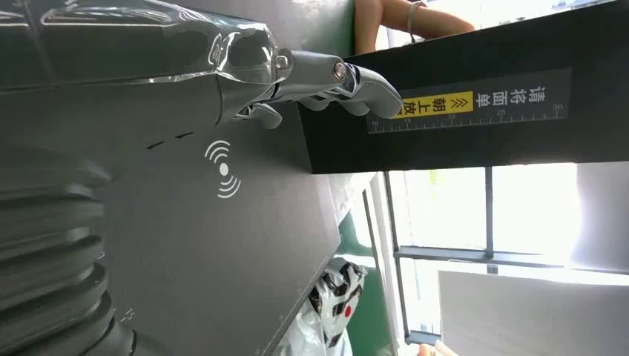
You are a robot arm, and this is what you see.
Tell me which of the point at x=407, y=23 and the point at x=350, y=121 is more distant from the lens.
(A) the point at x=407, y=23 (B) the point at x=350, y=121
A
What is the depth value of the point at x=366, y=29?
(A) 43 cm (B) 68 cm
B
